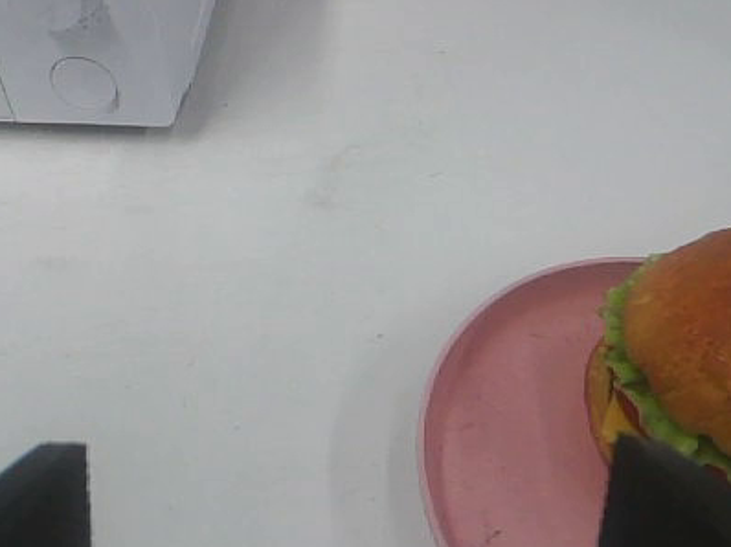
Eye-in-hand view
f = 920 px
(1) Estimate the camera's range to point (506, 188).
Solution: 518 mm
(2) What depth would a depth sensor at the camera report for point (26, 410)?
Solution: 422 mm
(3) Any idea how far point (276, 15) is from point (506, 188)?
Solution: 218 mm
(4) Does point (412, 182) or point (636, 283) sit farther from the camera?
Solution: point (412, 182)
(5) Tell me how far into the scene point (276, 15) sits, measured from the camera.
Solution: 625 mm
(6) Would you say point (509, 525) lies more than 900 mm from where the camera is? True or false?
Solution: false
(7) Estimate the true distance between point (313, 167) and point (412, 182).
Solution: 58 mm
